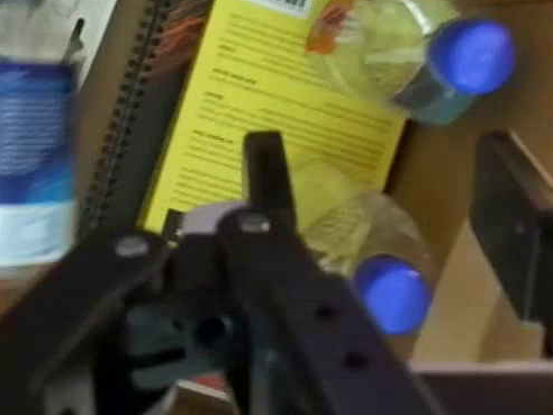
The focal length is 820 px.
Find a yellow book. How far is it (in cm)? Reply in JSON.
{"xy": [255, 90], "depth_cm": 50.6}
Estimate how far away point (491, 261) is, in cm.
16.3
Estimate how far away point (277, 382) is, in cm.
9.8
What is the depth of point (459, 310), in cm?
37.7
